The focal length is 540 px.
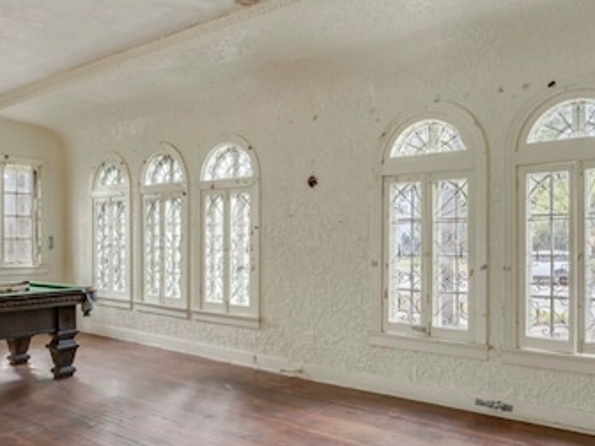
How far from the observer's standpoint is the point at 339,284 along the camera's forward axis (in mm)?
4961

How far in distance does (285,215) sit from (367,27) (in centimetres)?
203

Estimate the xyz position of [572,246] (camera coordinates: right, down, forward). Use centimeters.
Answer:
(192, 17, 374)

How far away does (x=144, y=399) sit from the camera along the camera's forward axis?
4.43 m

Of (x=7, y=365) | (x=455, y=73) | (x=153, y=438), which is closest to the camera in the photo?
(x=153, y=438)

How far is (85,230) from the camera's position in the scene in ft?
25.2

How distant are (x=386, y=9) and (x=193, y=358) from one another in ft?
13.5

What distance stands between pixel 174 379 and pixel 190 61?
9.60ft

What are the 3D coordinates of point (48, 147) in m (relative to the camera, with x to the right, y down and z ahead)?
(-3.55, -1.07, 7.82)

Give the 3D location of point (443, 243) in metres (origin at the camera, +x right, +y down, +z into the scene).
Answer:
(1.19, 0.17, 4.36)

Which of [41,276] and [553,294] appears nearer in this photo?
[553,294]

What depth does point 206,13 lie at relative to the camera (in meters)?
4.26

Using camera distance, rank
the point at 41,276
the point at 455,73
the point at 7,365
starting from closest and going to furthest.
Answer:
the point at 455,73 < the point at 7,365 < the point at 41,276

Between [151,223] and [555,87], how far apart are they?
4796mm

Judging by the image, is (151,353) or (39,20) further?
(151,353)

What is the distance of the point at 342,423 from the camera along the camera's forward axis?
386 cm

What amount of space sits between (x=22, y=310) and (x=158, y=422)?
187 centimetres

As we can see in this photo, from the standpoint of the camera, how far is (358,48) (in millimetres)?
4380

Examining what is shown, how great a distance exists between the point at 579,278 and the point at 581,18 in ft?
5.75

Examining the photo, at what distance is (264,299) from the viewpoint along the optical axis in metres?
5.53

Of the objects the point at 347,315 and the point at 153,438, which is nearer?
the point at 153,438

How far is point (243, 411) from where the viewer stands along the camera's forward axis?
163 inches

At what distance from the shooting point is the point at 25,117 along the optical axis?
7.25m
